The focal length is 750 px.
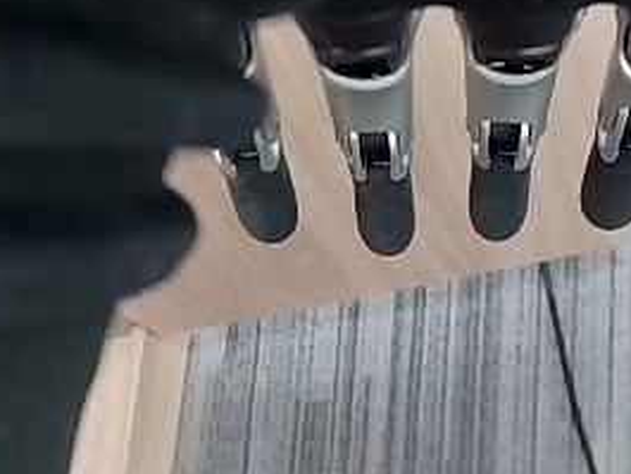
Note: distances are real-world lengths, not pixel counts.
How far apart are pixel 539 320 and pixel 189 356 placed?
12.42 inches

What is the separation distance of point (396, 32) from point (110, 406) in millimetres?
558

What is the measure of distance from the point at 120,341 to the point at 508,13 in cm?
59.5

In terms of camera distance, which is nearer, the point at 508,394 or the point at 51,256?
the point at 51,256

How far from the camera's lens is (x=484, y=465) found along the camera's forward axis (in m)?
0.574

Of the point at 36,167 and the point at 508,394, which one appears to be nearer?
the point at 36,167

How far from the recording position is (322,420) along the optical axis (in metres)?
0.630

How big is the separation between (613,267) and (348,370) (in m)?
0.234

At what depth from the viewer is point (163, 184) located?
0.069 m

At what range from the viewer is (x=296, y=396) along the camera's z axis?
2.118 ft

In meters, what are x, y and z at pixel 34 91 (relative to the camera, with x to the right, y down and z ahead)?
(-0.019, -0.009, 0.054)

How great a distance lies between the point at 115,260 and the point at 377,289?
1.819 ft

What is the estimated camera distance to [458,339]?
0.623 metres

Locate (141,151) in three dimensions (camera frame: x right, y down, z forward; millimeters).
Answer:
(-14, -6, 64)

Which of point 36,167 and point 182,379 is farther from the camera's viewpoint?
point 182,379

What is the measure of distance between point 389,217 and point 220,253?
361 mm

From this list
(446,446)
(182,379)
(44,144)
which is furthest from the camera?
(182,379)

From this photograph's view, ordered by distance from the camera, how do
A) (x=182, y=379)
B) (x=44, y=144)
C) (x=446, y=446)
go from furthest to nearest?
1. (x=182, y=379)
2. (x=446, y=446)
3. (x=44, y=144)

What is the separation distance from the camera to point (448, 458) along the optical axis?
584 millimetres

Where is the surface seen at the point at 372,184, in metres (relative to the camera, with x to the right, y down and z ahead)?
(0.013, -0.011, 0.175)

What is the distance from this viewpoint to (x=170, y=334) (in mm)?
656

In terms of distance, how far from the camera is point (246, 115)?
3.03 inches

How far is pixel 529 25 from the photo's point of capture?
0.106 metres
